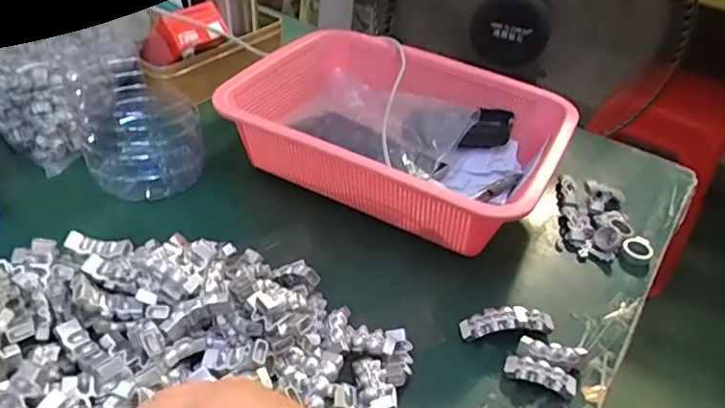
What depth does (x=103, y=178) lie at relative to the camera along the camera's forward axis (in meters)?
0.502

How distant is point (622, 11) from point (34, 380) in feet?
2.256

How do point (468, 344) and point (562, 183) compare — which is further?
point (562, 183)

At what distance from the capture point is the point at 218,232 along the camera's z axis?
18.98 inches

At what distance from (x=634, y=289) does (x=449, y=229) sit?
170 mm

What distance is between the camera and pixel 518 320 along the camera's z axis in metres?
0.409

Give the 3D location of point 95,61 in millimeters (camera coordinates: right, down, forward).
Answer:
(-262, -140, 546)

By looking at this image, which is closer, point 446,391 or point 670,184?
point 446,391

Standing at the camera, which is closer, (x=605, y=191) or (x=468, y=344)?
(x=468, y=344)

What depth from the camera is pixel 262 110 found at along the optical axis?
56.5cm

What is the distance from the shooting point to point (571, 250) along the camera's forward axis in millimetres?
501

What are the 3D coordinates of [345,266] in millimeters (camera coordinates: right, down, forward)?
(-14, 52, 461)

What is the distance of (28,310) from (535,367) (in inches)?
13.59

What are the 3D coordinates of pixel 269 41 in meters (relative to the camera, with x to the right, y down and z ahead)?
(-0.115, -0.201, 0.687)

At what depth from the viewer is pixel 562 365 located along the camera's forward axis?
1.289ft

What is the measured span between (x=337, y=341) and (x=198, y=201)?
21.8cm

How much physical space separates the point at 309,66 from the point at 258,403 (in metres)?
0.428

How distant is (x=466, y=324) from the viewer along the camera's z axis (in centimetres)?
41.6

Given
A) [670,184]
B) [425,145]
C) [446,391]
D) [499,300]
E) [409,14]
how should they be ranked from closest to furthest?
[446,391] → [499,300] → [425,145] → [670,184] → [409,14]

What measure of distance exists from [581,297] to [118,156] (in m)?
0.417

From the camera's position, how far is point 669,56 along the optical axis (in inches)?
24.20

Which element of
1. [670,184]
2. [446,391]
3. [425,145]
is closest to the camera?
[446,391]

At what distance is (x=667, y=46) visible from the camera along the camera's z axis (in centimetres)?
61.1
